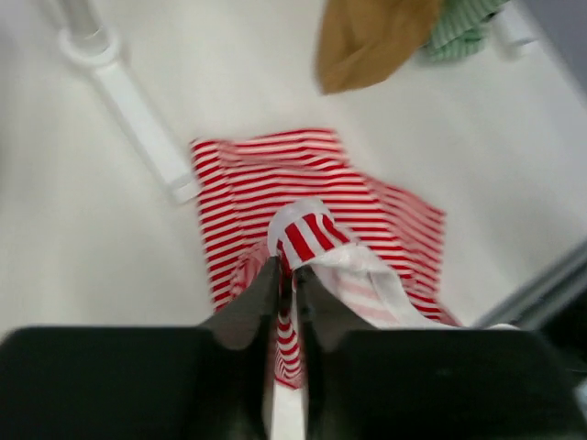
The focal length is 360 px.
Fingertips to the brown garment seen at (370, 37): how far? Round it. Don't use digits.
thirty-eight centimetres
Can you tell me the distance from the gripper's fingers to the red-and-white striped garment seen at (249, 178)? Round it. Don't use digits.
twenty-two centimetres
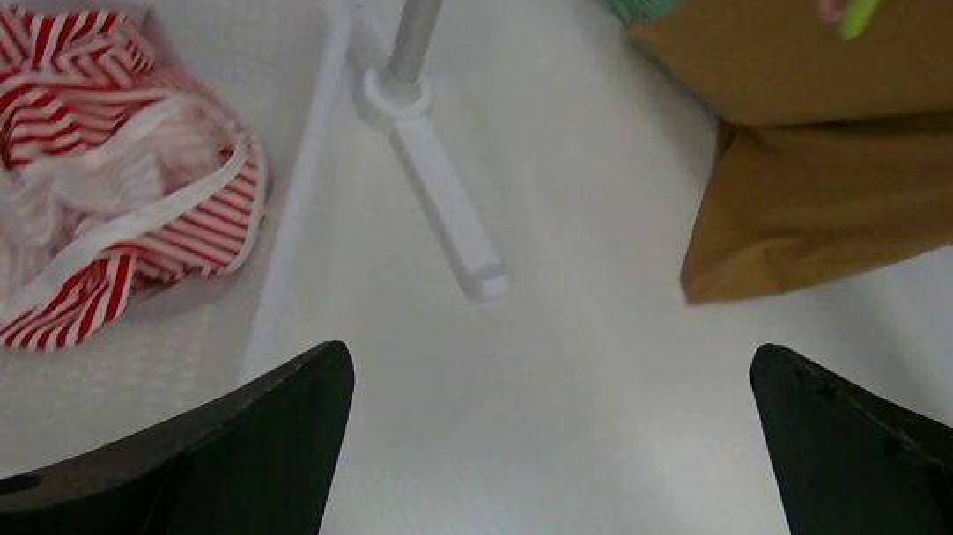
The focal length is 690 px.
Fingertips to the white perforated basket seen at (259, 32): how far? Round it. Don't use digits.
forty-four centimetres
Can you tell me the distance from the gripper's fingers to the red-and-white striped garment seen at (131, 176)? Round it. Don't use digits.
thirty-three centimetres
